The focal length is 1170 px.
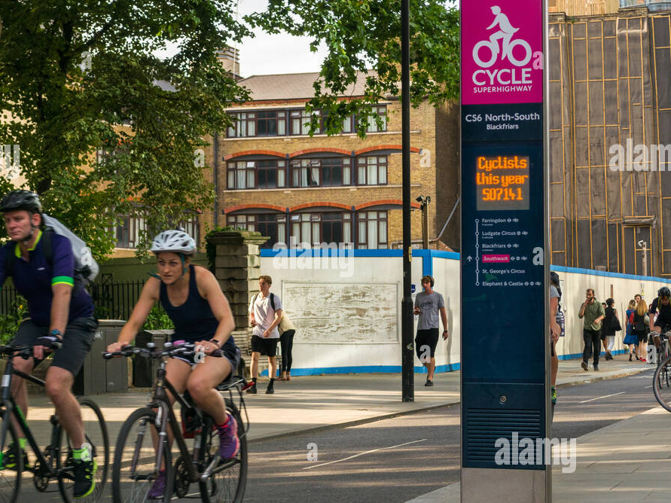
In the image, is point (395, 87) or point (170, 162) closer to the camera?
point (395, 87)

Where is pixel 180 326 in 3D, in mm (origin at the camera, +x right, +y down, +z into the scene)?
(-971, 469, 7319)

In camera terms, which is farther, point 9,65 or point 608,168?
point 608,168

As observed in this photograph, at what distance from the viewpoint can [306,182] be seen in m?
69.2

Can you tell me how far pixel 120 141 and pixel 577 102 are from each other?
143ft

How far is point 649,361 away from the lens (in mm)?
33305

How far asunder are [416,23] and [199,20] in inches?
204

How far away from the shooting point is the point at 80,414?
7.57m

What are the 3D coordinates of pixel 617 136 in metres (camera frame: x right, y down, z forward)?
(16.32, -6.64, 68.66)

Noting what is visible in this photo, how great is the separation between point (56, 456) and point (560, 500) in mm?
3420

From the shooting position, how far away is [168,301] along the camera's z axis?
7.21m

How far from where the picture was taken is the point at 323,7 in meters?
20.6

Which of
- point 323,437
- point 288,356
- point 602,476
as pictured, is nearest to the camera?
point 602,476

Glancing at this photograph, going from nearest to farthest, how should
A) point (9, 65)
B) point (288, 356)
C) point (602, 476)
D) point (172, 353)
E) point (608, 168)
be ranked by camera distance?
point (172, 353)
point (602, 476)
point (288, 356)
point (9, 65)
point (608, 168)

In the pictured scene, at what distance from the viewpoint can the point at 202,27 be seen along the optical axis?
27079 millimetres

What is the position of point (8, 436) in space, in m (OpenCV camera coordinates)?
(-2.01, 1.14, 7.15)

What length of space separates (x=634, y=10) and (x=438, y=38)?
5124 cm

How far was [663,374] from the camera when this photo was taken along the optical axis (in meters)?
15.1

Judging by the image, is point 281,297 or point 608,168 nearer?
point 281,297

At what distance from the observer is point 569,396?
19.9 m

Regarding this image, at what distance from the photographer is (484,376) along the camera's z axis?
7.46 meters

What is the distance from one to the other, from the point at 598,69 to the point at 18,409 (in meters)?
64.9

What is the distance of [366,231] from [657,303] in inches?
1690
